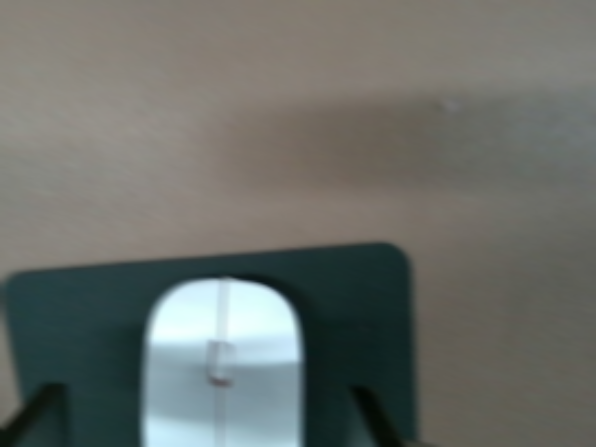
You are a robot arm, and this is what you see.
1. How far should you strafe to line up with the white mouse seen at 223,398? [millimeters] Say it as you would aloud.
six millimetres to the right
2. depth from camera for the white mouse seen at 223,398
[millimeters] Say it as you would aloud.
one hundred sixty-six millimetres
